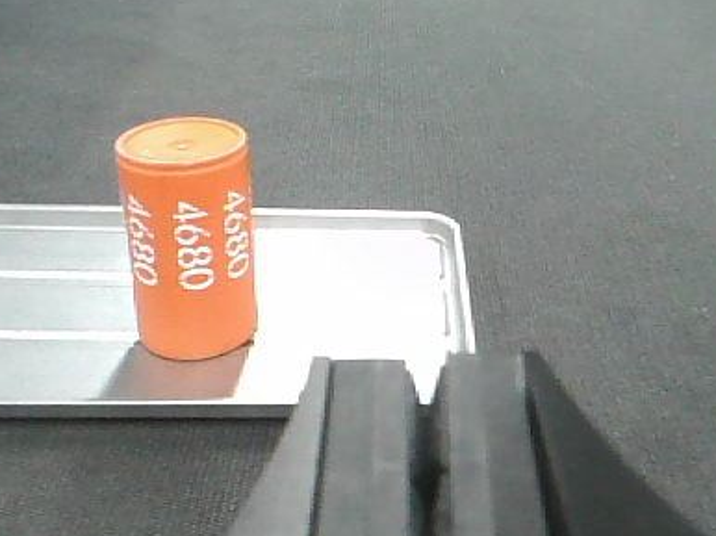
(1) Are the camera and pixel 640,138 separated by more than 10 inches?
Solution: Yes
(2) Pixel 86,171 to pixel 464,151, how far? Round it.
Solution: 21 centimeters
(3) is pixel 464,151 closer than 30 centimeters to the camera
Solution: No
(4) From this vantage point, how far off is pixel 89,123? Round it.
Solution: 55 centimeters
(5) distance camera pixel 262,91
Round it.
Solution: 60 centimeters
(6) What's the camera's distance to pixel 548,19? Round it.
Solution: 76 centimeters
